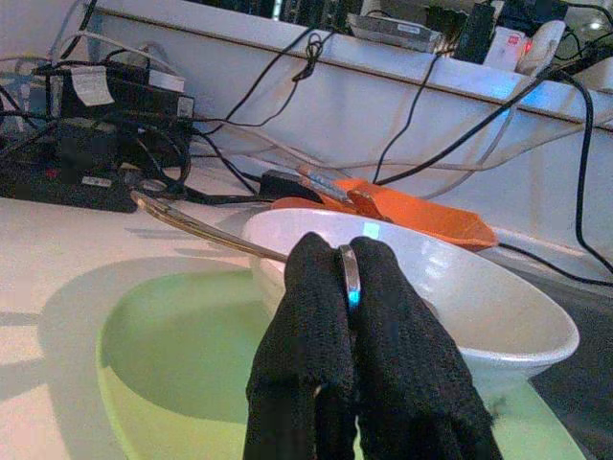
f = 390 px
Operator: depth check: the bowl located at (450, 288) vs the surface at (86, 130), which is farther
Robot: The surface at (86, 130)
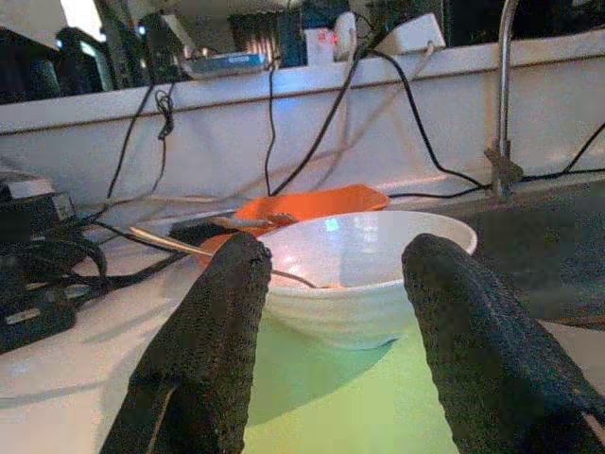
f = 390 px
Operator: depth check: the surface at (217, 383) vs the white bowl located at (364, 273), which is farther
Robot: The white bowl located at (364, 273)
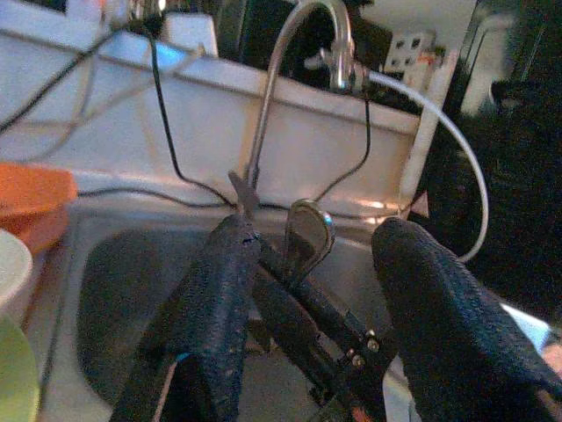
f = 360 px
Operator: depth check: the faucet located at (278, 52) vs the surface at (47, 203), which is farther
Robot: The faucet located at (278, 52)
